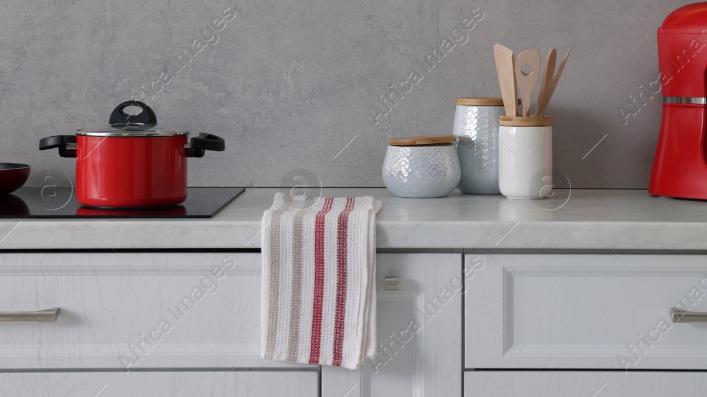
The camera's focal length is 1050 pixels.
1. Is the red cooking pot near column 131, row 159 more remote from the camera than the spot at column 60, row 114?
no
2. Which of these two is further from the camera: the spot at column 216, row 107, the striped kitchen towel near column 320, row 280?
spot at column 216, row 107
3. Depth comparison between the spot at column 119, row 50 and the glass pot lid near column 132, row 123: which is farther?
spot at column 119, row 50
4. Looking at this photo, what's the depth of the ceramic jar with wooden lid near column 478, row 143 (meters)?
1.87
5. How far away from the viewer does the spot at column 597, row 135 sit (meters)?
2.03
